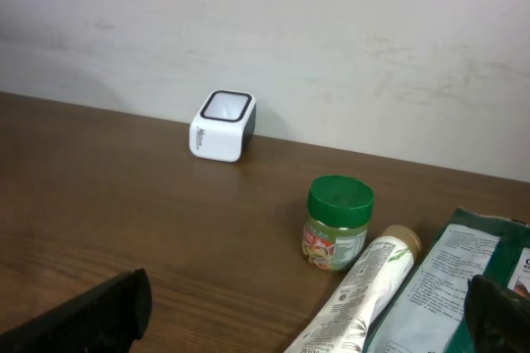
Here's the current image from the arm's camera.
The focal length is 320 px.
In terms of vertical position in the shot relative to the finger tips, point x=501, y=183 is further up.
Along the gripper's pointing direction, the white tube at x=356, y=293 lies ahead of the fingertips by 0.133 m.
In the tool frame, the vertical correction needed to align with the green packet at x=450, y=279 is 0.133 m down.
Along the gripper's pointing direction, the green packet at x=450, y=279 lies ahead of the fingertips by 0.149 m.
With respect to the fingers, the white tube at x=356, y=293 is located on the right.
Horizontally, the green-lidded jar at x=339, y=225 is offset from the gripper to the right.
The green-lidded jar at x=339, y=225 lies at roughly 0.306 m from the camera.
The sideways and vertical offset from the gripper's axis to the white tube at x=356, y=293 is 0.048 m right and 0.133 m down.
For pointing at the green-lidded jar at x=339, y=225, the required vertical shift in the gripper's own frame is down.
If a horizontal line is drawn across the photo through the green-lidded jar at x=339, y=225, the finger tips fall below it.
